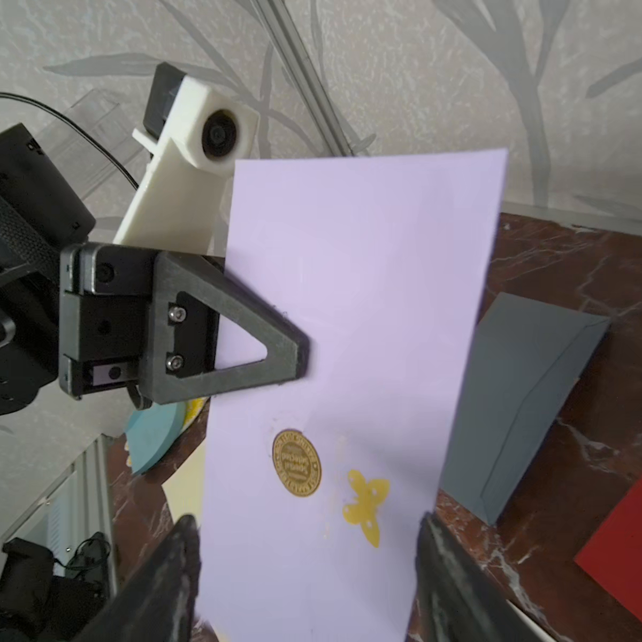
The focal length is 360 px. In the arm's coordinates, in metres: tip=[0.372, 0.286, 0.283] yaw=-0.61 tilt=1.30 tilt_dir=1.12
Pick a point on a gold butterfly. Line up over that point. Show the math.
Gold butterfly: pixel (372, 491)
Spot straight below the gripper: (378, 575)
Error right in the picture ≈ 0.008 m
Error up in the picture ≈ 0.018 m
Picture right, in the arm's axes = (cos(yaw), sin(yaw)) = (cos(-0.61), sin(-0.61)) = (0.820, -0.573)
Picture up, in the arm's axes = (-sin(yaw), cos(yaw)) = (0.573, 0.820)
Move = error right * picture right + error up * picture up = 0.008 * (0.820, -0.573) + 0.018 * (0.573, 0.820) = (0.017, 0.010) m
New position = tip + move = (0.372, 0.286) + (0.017, 0.010) = (0.389, 0.296) m
Length of the move = sqrt(0.017^2 + 0.010^2) = 0.01972 m
Lined up to begin with (within 0.02 m)? 0.01972 < 0.02, so yes
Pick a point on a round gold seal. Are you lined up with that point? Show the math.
Round gold seal: pixel (297, 462)
Spot straight below the gripper: (378, 575)
Error right in the picture ≈ -0.022 m
Error up in the picture ≈ 0.035 m
Picture right, in the arm's axes = (cos(yaw), sin(yaw)) = (cos(-0.61), sin(-0.61)) = (0.820, -0.573)
Picture up, in the arm's axes = (-sin(yaw), cos(yaw)) = (0.573, 0.820)
Move = error right * picture right + error up * picture up = -0.022 * (0.820, -0.573) + 0.035 * (0.573, 0.820) = (0.002, 0.041) m
New position = tip + move = (0.372, 0.286) + (0.002, 0.041) = (0.374, 0.327) m
Length of the move = sqrt(0.002^2 + 0.041^2) = 0.041 m
Lined up (within 0.02 m)? 0.041 >= 0.02, so no
